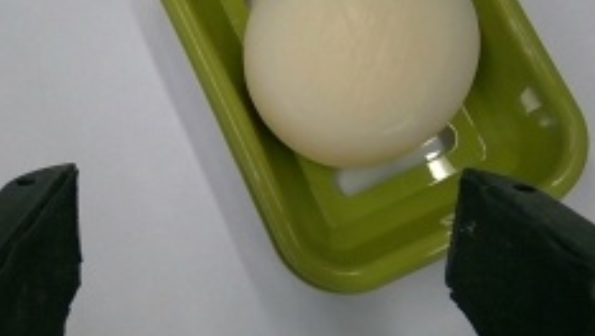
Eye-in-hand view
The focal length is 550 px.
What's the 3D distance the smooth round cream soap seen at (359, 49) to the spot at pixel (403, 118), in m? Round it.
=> 0.02
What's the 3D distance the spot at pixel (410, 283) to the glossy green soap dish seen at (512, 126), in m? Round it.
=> 0.06
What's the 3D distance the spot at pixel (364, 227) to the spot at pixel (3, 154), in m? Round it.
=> 0.13
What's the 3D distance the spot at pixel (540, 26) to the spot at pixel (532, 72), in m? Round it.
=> 0.04
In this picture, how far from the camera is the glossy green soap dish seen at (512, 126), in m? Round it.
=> 0.18
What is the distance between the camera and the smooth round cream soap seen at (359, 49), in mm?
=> 152
